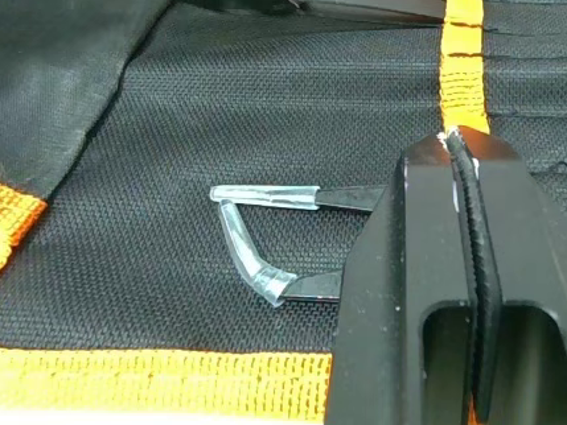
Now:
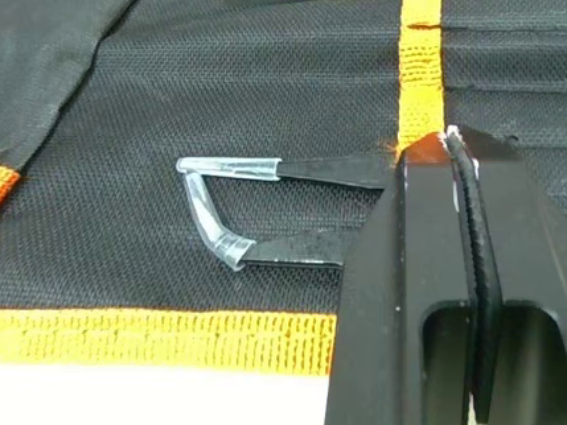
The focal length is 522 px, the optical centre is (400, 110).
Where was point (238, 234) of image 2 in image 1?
[277, 267]
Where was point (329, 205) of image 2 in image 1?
hidden
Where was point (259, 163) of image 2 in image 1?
[297, 191]
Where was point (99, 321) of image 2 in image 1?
[133, 363]
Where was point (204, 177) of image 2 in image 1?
[238, 206]
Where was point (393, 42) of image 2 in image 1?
[432, 70]
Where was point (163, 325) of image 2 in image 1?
[201, 367]
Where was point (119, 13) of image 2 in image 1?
[144, 34]
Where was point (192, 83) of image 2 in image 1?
[222, 109]
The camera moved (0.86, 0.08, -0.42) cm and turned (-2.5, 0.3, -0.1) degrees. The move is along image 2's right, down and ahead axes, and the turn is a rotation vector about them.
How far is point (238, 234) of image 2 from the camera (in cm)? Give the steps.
In image 1: (277, 267)
Lens distortion: small
With the camera's turn undone = (277, 267) rotated by (2.5, -0.3, 0.1) degrees = (275, 242)
Parallax in x = 275 - 238 = 37 px
Pixels from centre = 275 - 400 = -125 px
Depth = (focal length · move right - pixels from centre · move ahead) / parallax = (522 · 0.86 - (-125) · (-0.42)) / 37 = (448.92 - 52.5) / 37 = 396.42 / 37 = 10.7 cm
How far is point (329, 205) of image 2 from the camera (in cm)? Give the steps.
In image 1: hidden, so can't triangulate
Depth ≈ 10.7 cm
